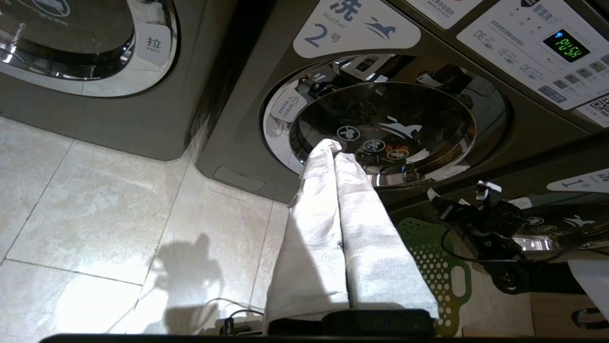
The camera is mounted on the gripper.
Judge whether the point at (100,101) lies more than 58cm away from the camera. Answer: Yes
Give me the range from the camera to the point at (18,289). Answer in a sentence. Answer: Relative to the camera, the point at (18,289) sits at a depth of 81.6cm.
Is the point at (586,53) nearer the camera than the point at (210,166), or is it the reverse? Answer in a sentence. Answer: For the point at (586,53) versus the point at (210,166), closer to the camera is the point at (586,53).
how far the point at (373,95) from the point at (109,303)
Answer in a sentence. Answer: The estimated distance from the point at (109,303) to the point at (373,95) is 92.2cm.
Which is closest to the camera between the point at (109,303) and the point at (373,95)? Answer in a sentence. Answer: Out of the point at (109,303) and the point at (373,95), closest to the camera is the point at (373,95).
